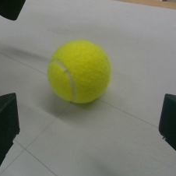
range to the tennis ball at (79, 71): 6.0 inches.
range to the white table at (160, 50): 10.0 inches.
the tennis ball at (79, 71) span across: 2.5 inches.
